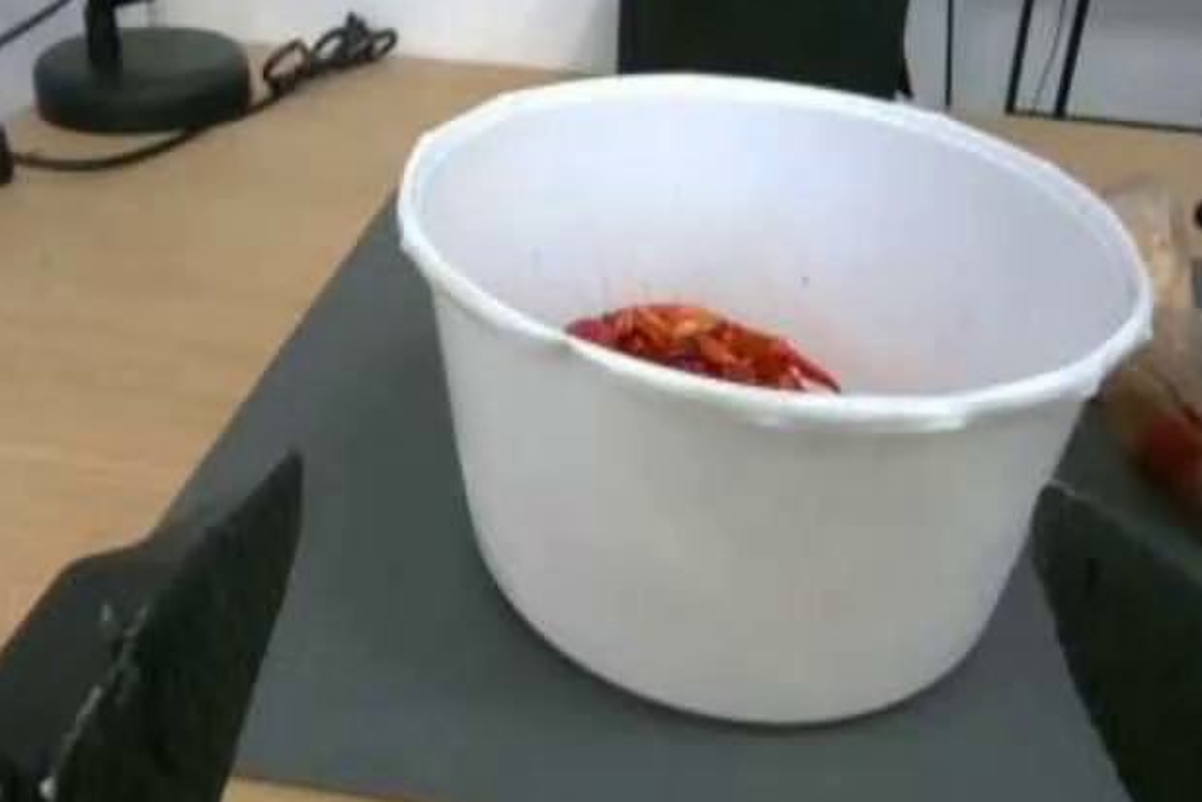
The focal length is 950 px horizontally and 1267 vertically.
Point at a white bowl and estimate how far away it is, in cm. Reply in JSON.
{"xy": [744, 553], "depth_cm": 23.8}
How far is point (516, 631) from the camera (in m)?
0.30
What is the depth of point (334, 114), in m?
0.68
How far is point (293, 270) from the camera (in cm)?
48.9
